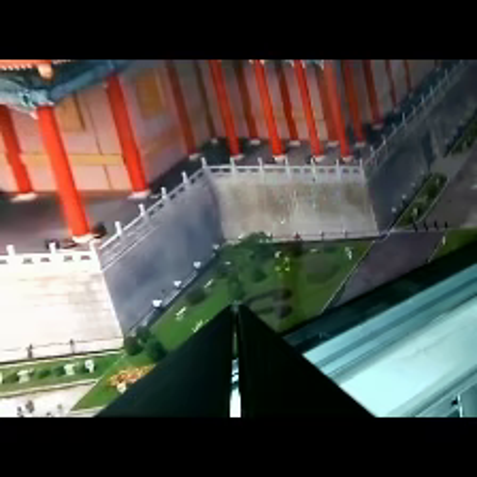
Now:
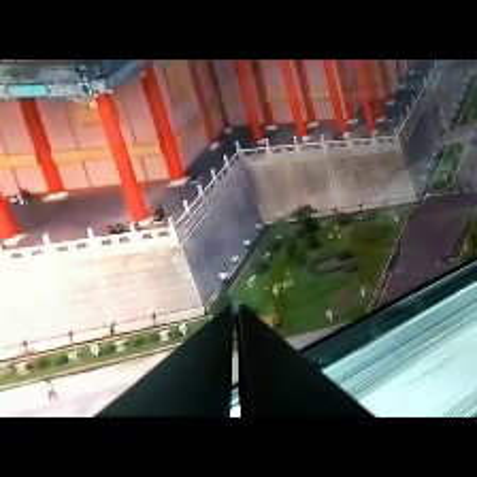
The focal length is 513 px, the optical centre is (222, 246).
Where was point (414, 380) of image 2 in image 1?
[409, 358]
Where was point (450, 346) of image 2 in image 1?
[444, 327]
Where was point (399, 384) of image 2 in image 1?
[394, 362]
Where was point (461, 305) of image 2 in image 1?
[455, 289]
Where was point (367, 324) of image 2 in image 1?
[365, 303]
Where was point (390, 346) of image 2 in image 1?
[387, 325]
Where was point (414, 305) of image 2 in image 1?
[410, 287]
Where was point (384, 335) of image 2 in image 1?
[381, 314]
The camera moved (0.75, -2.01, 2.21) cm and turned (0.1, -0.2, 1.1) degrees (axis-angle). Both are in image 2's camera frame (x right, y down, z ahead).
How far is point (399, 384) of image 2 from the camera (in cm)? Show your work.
In image 1: (394, 362)
Lens distortion: small
With the camera's turn undone = (394, 362) rotated by (-0.1, 0.2, -1.1) degrees = (398, 360)
Shift in y = 360 - 384 = -24 px
Pixels from centre = 360 - 246 = 114 px
Depth = (focal length * move down - pixels from centre * move ahead) / shift = (513 * (-2.01) - 114 * 2.21) / (-24) = (-1031.13 - 251.94) / (-24) = -1283.07 / (-24) = 53.5 cm
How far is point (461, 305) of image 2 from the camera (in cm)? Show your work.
In image 1: (455, 289)
Lens distortion: small
With the camera's turn undone = (455, 289) rotated by (-0.1, 0.2, -1.1) degrees = (458, 285)
Shift in y = 285 - 305 = -20 px
Pixels from centre = 285 - 246 = 39 px
Depth = (focal length * move down - pixels from centre * move ahead) / shift = (513 * (-2.01) - 39 * 2.21) / (-20) = (-1031.13 - 86.19) / (-20) = -1117.32 / (-20) = 55.9 cm
